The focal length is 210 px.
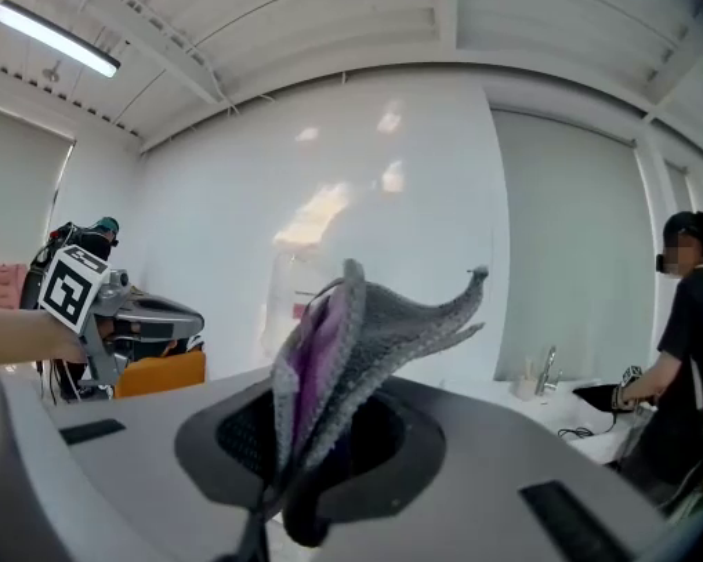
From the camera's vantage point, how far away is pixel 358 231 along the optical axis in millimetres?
1126

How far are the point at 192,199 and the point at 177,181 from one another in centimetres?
49.0

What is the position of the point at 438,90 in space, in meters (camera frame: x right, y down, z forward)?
(0.634, -1.244, 1.045)

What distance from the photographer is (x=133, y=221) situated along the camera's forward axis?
6.062 feet

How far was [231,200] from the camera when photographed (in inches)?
54.12

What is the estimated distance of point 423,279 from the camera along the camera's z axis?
103.6 centimetres

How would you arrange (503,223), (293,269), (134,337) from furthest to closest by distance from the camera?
(503,223) → (293,269) → (134,337)

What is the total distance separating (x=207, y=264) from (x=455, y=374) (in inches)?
70.01

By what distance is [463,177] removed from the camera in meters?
1.007

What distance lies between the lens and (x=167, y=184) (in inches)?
65.41

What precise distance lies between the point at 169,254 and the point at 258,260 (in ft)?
3.815

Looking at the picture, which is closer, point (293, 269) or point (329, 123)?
point (293, 269)

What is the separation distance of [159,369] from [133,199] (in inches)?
106.37

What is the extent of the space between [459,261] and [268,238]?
112.1 centimetres

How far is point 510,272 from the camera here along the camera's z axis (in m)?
0.982

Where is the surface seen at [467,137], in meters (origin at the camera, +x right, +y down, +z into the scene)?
(0.709, -0.814, 1.003)

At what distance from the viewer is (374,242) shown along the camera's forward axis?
110.2cm

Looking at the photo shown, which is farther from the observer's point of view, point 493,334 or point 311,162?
point 311,162

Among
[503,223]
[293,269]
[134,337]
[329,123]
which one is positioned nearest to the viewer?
[134,337]

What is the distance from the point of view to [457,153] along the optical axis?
1.016 m

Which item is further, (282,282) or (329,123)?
(329,123)

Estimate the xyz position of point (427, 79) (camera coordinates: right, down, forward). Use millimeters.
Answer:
(590, -1379, 1063)

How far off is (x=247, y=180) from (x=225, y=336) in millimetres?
1184
